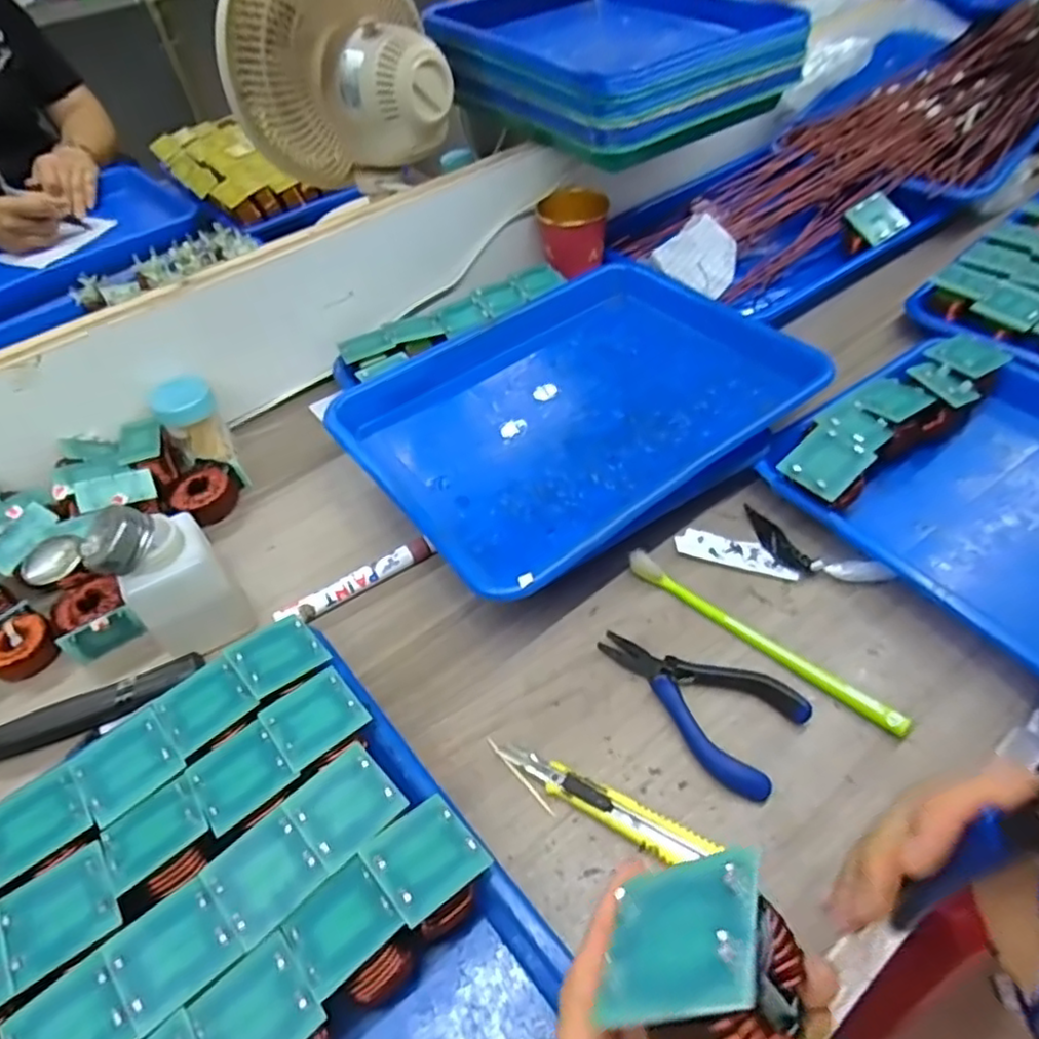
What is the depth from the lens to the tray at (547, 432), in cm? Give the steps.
Opposite edges: (449, 567), (817, 348)
True span parallel to the image plane ~ 34.2 cm
Apparent span = sqrt((817 - 449)**2 + (567 - 348)**2) = 428 px
Focal length ~ 680 px
Depth = focal length * true span / apparent span = 680 * 34.2 / 428 = 54.3 cm
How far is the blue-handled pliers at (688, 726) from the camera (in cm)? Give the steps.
Opposite edges: (606, 632), (765, 801)
True span parallel to the image plane ~ 13.8 cm
Apparent span = sqrt((765 - 606)**2 + (801 - 632)**2) = 232 px
Depth = focal length * true span / apparent span = 680 * 13.8 / 232 = 40.4 cm
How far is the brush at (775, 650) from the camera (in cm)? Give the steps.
Opposite edges: (630, 557), (909, 733)
True span parallel to the image plane ~ 20.6 cm
Apparent span = sqrt((909 - 630)**2 + (733 - 557)**2) = 330 px
Depth = focal length * true span / apparent span = 680 * 20.6 / 330 = 42.4 cm
